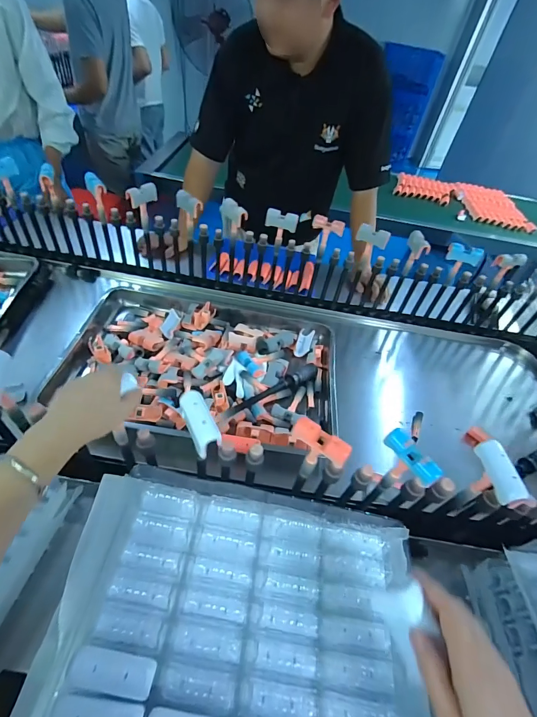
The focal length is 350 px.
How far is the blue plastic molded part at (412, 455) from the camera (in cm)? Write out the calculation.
Opposite edges: (391, 431), (436, 482)
True span ≈ 8.4 cm
Span in the image = √((436 - 391)² + (482 - 431)²) = 68 px
Distance from the camera = focal length × true span / span in the image = 350 × 8.4 / 68 = 43.2 cm
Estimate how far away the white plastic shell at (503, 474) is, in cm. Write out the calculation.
Opposite edges: (482, 442), (519, 505)
True span ≈ 9.0 cm
Span in the image = √((519 - 482)² + (505 - 442)²) = 73 px
Distance from the camera = focal length × true span / span in the image = 350 × 9.0 / 73 = 43.2 cm
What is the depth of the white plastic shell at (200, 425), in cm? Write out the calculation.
Opposite edges: (180, 396), (206, 458)
True span ≈ 8.4 cm
Span in the image = √((206 - 180)² + (458 - 396)²) = 67 px
Distance from the camera = focal length × true span / span in the image = 350 × 8.4 / 67 = 43.9 cm
